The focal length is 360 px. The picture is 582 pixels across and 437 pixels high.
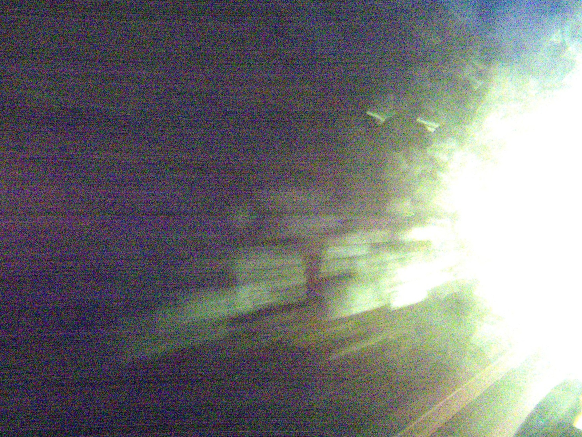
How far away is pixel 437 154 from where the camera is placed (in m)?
7.71

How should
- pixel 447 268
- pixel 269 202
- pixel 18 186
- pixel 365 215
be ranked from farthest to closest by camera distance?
1. pixel 447 268
2. pixel 365 215
3. pixel 269 202
4. pixel 18 186

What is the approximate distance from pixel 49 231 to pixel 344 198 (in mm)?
3495

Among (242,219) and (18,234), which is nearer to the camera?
(18,234)

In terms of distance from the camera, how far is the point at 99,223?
276 centimetres

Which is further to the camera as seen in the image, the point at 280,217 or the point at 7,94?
the point at 280,217

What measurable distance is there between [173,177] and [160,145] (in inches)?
12.1

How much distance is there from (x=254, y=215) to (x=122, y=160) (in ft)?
4.71

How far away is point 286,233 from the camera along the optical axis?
4.08 metres

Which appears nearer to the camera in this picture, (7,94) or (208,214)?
(7,94)

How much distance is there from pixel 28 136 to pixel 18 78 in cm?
50

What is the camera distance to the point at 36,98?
2.65 m

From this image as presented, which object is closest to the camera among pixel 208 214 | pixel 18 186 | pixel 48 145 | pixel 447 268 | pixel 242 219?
pixel 18 186

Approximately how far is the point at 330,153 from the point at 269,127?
1.02 metres

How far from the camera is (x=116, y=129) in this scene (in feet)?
9.83

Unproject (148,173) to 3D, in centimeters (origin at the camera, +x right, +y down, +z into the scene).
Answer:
(-127, -39, 312)

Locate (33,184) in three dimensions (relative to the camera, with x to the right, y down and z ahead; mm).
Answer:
(-1856, -238, 2488)

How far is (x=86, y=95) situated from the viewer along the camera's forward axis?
298cm

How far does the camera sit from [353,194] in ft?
16.9

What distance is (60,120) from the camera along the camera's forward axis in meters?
2.70

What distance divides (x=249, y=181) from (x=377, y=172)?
254cm

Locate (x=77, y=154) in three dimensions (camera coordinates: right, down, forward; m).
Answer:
(-1.71, -0.49, 2.78)

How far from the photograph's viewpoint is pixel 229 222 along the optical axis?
3.62 m
